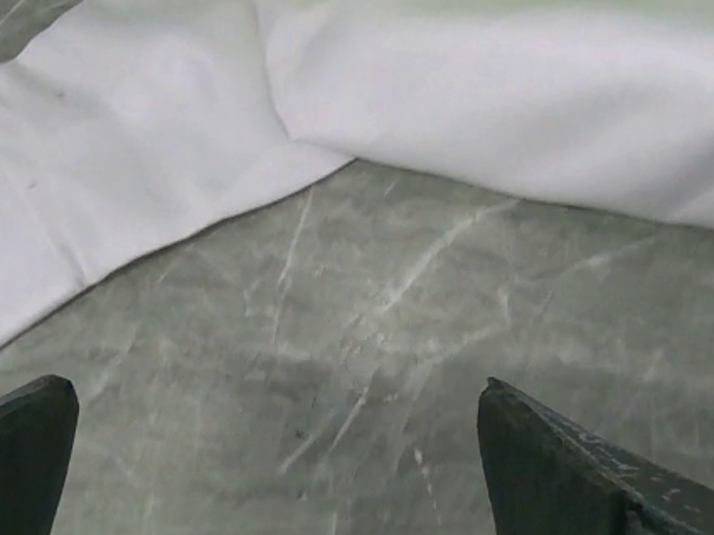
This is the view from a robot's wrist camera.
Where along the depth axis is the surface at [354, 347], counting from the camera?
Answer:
About 21.4 cm from the camera.
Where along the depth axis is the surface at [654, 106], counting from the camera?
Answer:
About 18.3 cm from the camera.
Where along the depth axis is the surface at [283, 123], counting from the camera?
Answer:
About 24.4 cm from the camera.
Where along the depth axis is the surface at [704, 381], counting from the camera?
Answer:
About 19.5 cm from the camera.
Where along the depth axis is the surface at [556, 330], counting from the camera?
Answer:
About 20.7 cm from the camera.
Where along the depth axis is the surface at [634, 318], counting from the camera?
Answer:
About 20.5 cm from the camera.
